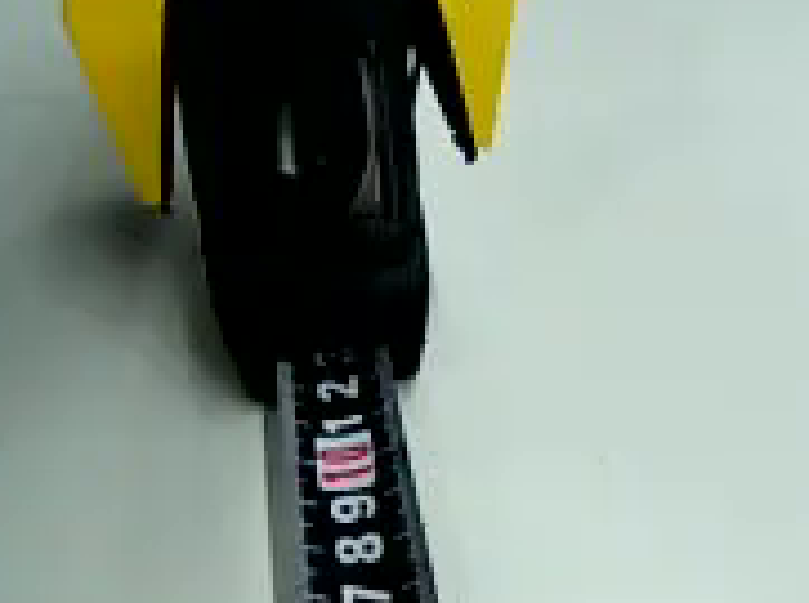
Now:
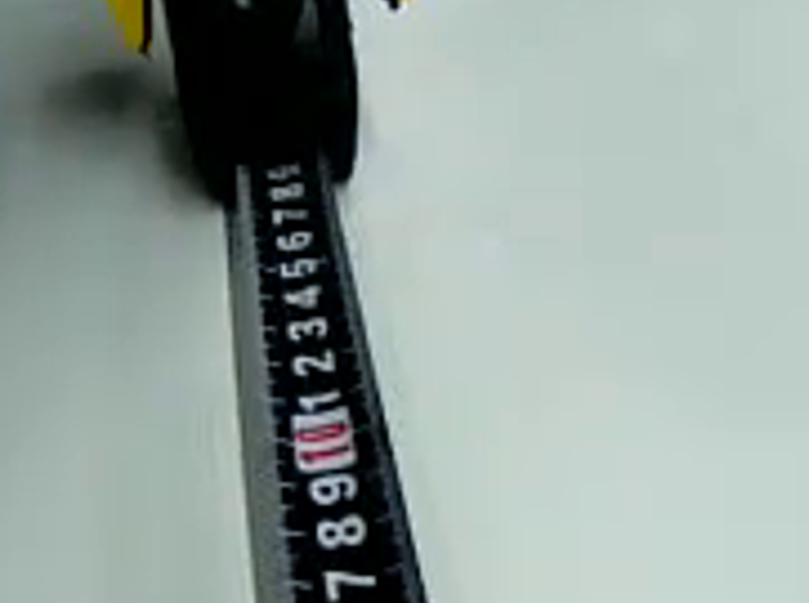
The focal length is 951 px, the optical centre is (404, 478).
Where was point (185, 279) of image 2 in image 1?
[216, 506]
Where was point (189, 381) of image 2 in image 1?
out of view
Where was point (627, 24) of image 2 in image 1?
[725, 154]
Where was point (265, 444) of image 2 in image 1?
out of view
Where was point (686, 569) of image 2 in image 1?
out of view
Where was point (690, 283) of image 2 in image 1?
out of view
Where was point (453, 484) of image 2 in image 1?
out of view
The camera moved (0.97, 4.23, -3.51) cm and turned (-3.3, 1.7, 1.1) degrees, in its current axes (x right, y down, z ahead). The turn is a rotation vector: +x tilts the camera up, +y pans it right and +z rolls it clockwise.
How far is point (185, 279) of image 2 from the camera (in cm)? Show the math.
In image 1: (216, 506)
Lens distortion: too large to triangulate
Estimated depth: about 21.4 cm
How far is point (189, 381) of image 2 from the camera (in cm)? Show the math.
In image 1: out of view, so can't triangulate
Estimated depth: about 19.4 cm
